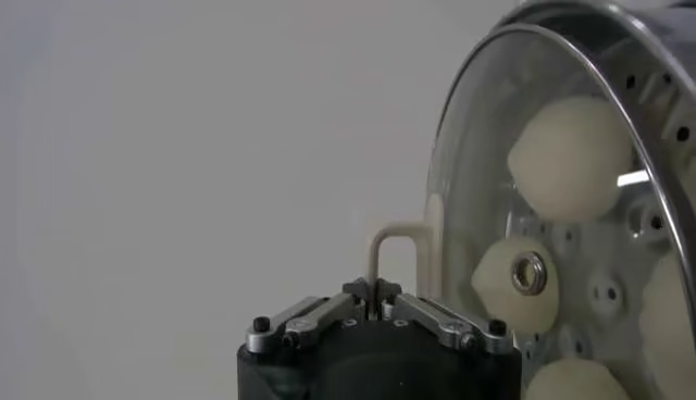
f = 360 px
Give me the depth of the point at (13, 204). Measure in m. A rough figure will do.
0.53 m or so.
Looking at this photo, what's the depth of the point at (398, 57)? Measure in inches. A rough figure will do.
The camera is 25 in from the point at (398, 57).
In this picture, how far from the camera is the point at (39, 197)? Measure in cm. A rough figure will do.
The depth is 54 cm.
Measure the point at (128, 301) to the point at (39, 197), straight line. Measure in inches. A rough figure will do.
8 in or so.
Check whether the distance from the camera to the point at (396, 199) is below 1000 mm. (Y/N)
Y.
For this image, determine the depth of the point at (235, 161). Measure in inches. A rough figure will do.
Approximately 23 in.
